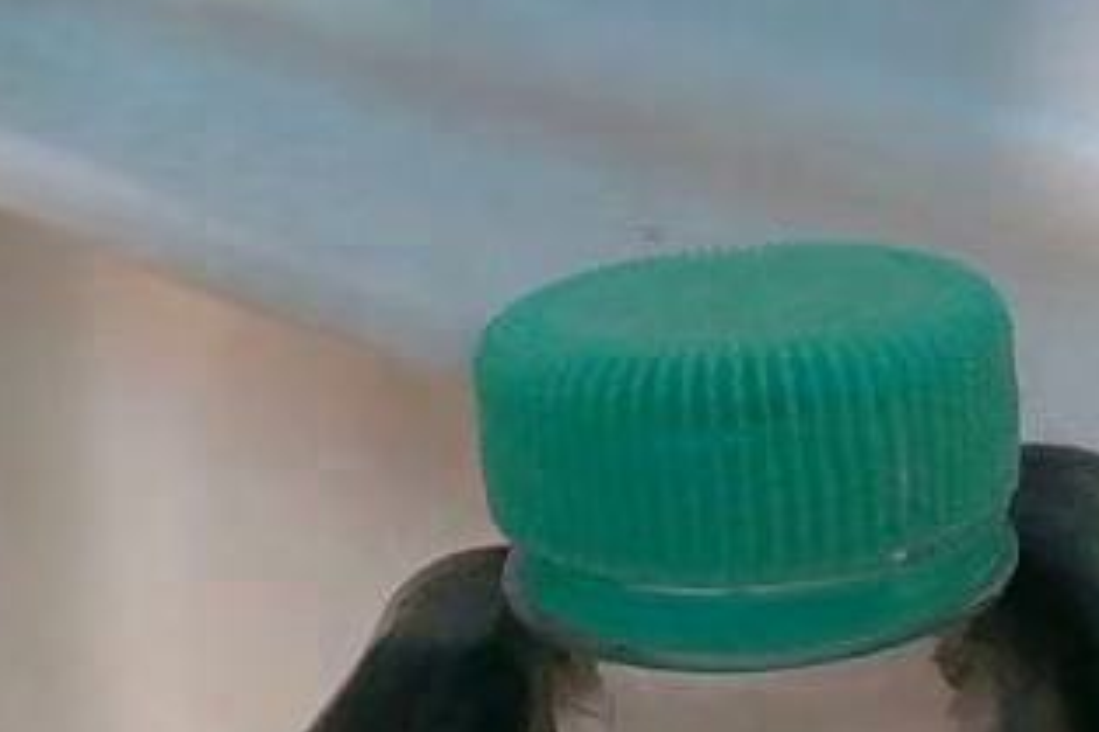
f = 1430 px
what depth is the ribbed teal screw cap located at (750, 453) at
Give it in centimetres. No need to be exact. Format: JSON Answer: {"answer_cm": 7}
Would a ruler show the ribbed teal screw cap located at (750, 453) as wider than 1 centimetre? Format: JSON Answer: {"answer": true}
